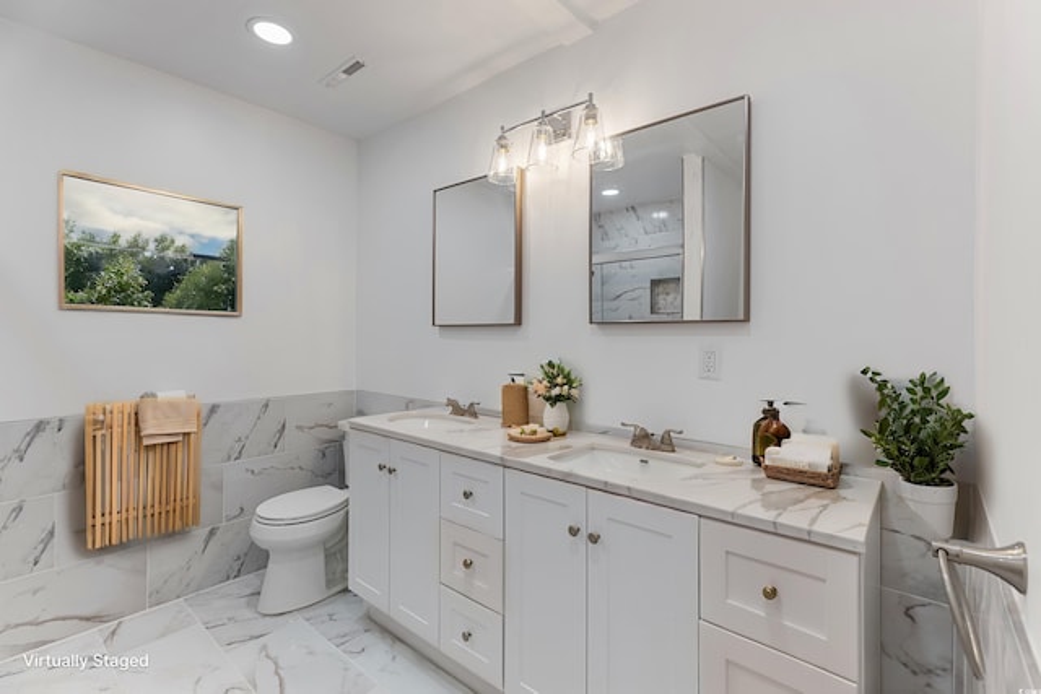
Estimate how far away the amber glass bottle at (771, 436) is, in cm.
149.1
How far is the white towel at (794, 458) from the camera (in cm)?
133.6
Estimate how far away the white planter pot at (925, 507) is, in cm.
117.7
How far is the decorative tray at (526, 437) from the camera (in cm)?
186.3
